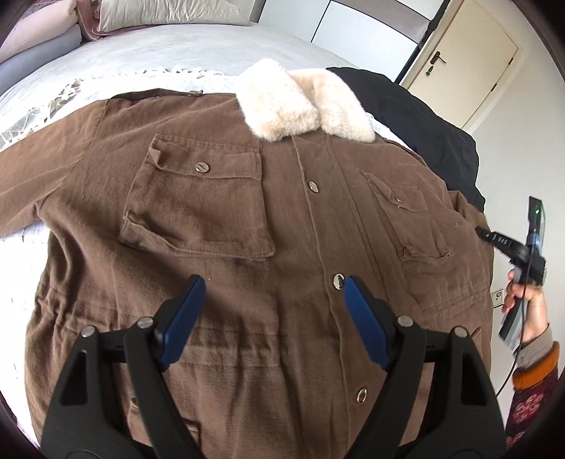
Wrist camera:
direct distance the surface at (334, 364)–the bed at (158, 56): 25.7 inches
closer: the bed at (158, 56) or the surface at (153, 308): The surface at (153, 308)
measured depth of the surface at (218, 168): 7.8 inches
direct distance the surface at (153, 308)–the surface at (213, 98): 10.5 inches
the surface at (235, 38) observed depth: 23.8 inches
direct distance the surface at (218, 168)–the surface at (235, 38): 31.0 inches
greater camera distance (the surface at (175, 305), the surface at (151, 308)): The surface at (151, 308)
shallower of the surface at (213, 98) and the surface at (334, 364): The surface at (334, 364)
